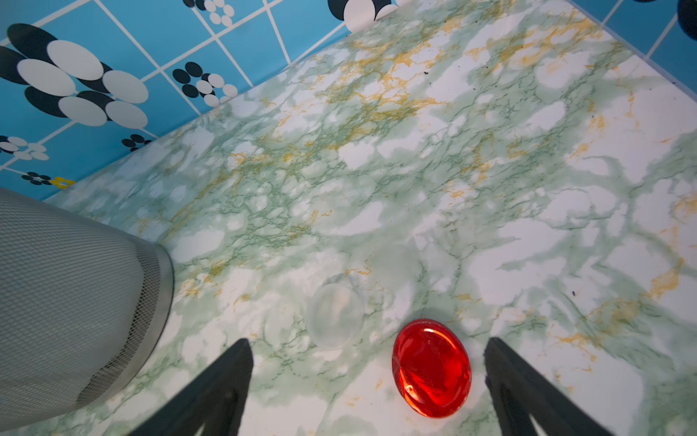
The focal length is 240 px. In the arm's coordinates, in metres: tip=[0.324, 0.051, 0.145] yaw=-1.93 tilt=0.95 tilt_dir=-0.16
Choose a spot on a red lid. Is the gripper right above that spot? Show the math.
Red lid: at (431, 368)
Going straight down, the gripper lands at: (403, 347)
Gap right in the image: about 0.020 m
Gap up in the image: about -0.014 m
Image right, in the arm's axes = (cos(yaw), sin(yaw)) = (cos(-1.93), sin(-1.93)) = (-0.352, -0.936)
Image up, in the arm's axes = (-sin(yaw), cos(yaw)) = (0.936, -0.352)
Move = gap right * image right + gap up * image up = 0.020 * (-0.352, -0.936) + (-0.014) * (0.936, -0.352) = (-0.020, -0.014) m
Target = tip + move = (0.324, 0.051) + (-0.020, -0.014) = (0.304, 0.037) m
Distance to move = sqrt((-0.020)^2 + (-0.014)^2) = 0.024 m
Lined up (within 0.02 m)? 0.024 >= 0.02, so no
